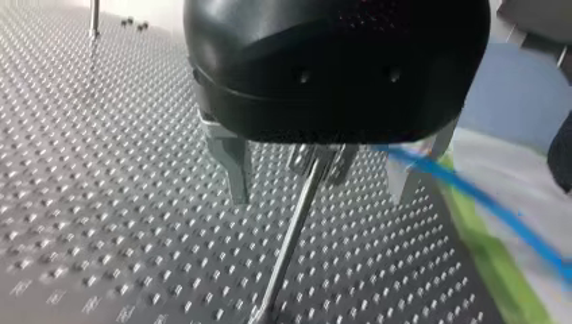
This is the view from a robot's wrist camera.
The straight-line distance between the spot at [440, 185] and the slim upright metal post at [293, 230] is 0.354 m.
Out of the slim upright metal post at [293, 230] and the spot at [476, 280], the one further from the camera is the spot at [476, 280].
From where the picture was taken, the spot at [224, 173] is about 0.405 m away.
